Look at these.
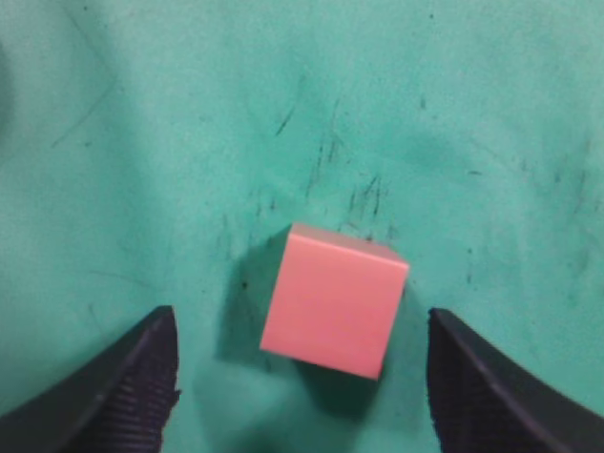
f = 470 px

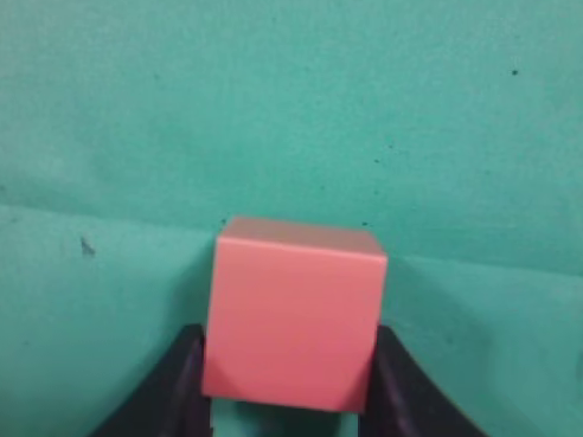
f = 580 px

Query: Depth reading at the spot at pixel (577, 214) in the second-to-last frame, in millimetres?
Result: The z-distance from the camera to the spot at pixel (577, 214) in the second-to-last frame is 147 mm.
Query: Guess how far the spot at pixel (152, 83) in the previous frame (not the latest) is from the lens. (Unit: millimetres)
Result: Measured from the camera, the spot at pixel (152, 83) in the previous frame (not the latest) is 145 mm away.
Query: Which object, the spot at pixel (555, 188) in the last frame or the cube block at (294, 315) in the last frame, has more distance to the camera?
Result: Measured from the camera, the farther of the spot at pixel (555, 188) in the last frame and the cube block at (294, 315) in the last frame is the spot at pixel (555, 188) in the last frame.
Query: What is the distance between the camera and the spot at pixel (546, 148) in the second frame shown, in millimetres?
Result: The spot at pixel (546, 148) in the second frame shown has a depth from the camera of 145 mm.
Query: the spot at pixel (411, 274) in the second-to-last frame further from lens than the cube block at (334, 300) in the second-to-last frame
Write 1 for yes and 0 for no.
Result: 1
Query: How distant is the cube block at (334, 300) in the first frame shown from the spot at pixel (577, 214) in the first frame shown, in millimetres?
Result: The real-world distance between the spot at pixel (577, 214) in the first frame shown and the cube block at (334, 300) in the first frame shown is approximately 85 mm.
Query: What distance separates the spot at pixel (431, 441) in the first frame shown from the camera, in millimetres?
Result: Measured from the camera, the spot at pixel (431, 441) in the first frame shown is 93 mm away.
